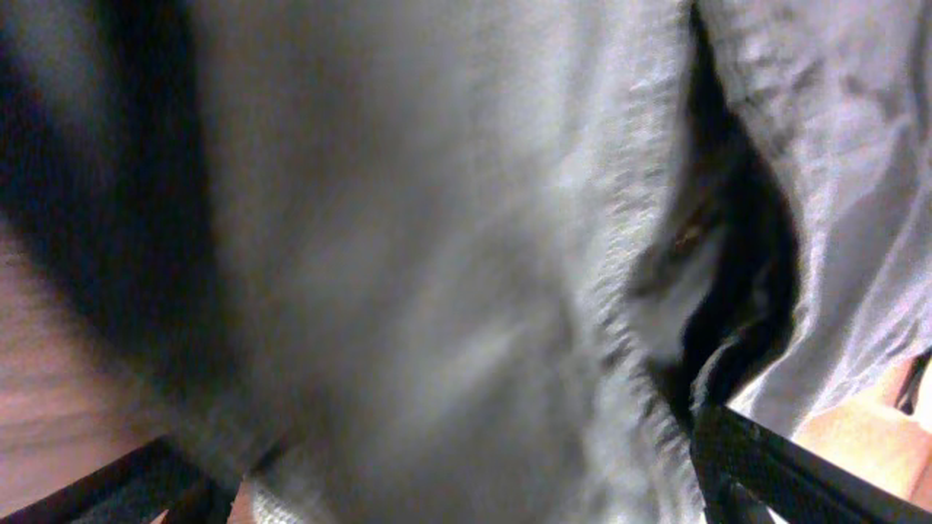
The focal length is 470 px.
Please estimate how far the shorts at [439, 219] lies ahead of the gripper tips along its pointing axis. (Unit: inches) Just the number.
0.8
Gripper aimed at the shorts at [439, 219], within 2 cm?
no
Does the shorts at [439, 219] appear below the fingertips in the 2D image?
no
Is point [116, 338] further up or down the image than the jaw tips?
up
